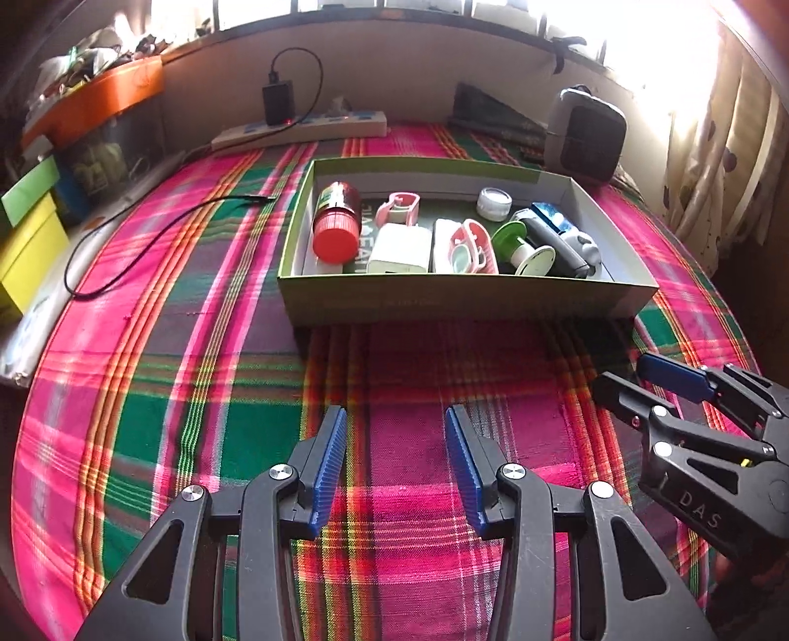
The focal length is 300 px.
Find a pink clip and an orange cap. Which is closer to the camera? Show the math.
Pink clip: pixel (401, 210), depth ≈ 18.6 cm
Orange cap: pixel (335, 234), depth ≈ 16.2 cm
Depths: 16.2 < 18.6
Answer: orange cap
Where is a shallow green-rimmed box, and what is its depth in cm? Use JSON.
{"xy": [324, 299], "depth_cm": 13.8}
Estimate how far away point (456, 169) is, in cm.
22.6
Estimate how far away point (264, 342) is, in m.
0.148
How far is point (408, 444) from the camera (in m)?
0.123
